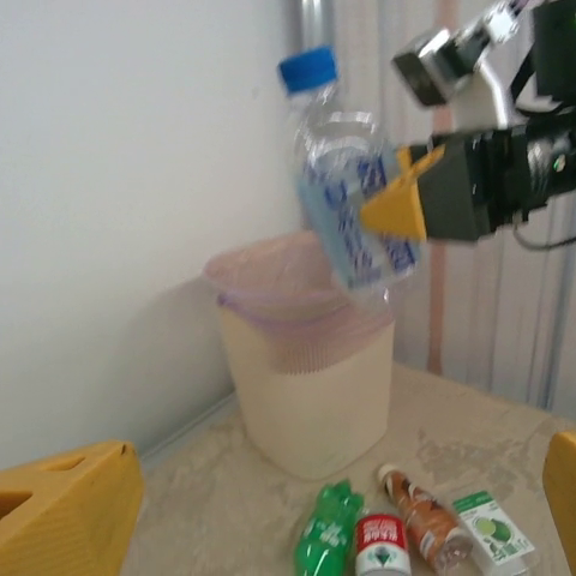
Does going left move the gripper toward the blue cap seen at x=310, y=69? Answer in JSON.
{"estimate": true}
Does pushing the gripper 20 in ahead make its fingertips overshoot the blue-capped bottle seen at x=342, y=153? Answer in JSON.
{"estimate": true}
Is advancing the gripper 20 in enough to take its fingertips past the blue cap seen at x=310, y=69? Answer in JSON.
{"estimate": true}
